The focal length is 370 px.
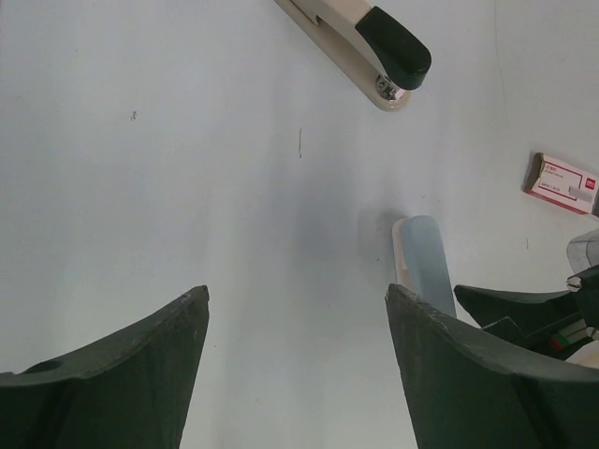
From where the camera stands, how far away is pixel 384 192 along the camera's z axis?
0.331m

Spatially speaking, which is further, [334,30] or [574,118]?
[574,118]

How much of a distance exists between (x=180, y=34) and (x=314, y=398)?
0.332 m

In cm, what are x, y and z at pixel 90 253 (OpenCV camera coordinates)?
(-17.0, 2.1, 29.1)

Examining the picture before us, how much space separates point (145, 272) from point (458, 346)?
0.266 metres

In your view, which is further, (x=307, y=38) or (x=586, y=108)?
(x=586, y=108)

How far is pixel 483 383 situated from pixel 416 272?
23.8 cm

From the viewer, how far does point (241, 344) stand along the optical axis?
31.3 cm

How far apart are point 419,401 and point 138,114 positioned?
11.37 inches

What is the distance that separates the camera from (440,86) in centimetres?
33.8

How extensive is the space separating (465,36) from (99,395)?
39.4 cm

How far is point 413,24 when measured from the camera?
33.3 cm

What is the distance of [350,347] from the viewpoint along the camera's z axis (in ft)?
1.080

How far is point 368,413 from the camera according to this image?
33.3 cm

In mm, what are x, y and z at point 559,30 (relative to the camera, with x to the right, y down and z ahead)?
(252, -194, 356)

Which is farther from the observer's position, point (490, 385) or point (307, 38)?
point (307, 38)

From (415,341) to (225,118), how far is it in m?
0.249

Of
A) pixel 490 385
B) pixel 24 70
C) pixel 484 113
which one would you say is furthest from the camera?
pixel 484 113

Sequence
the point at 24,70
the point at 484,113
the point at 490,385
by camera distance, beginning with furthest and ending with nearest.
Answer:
the point at 484,113 → the point at 24,70 → the point at 490,385

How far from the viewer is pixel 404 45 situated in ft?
0.907

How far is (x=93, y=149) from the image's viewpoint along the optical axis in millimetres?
290

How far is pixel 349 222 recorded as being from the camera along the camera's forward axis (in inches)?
12.85

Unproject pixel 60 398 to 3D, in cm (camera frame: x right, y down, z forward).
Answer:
(-4.2, 2.9, 6.3)
